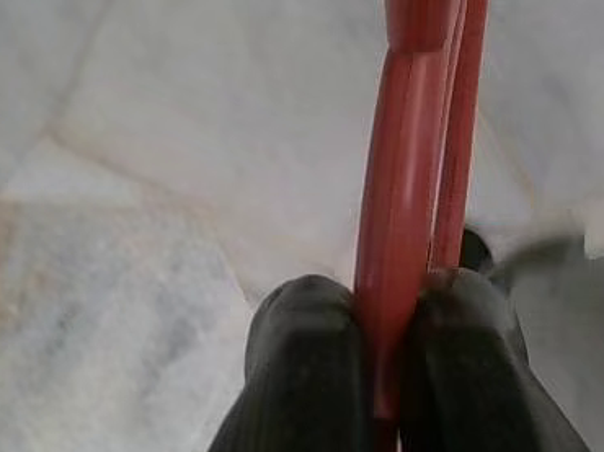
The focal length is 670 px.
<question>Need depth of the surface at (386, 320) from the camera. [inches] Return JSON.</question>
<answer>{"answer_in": 3.2}</answer>
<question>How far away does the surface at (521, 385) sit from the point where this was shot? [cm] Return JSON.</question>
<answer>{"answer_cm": 6.6}</answer>
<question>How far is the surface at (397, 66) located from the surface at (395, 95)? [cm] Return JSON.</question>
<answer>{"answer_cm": 0.3}</answer>
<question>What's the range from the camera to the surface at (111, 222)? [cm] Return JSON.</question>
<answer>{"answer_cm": 67.3}</answer>
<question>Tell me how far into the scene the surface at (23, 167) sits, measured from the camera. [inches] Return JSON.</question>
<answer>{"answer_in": 26.9}</answer>
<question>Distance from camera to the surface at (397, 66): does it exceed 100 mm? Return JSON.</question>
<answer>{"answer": false}</answer>
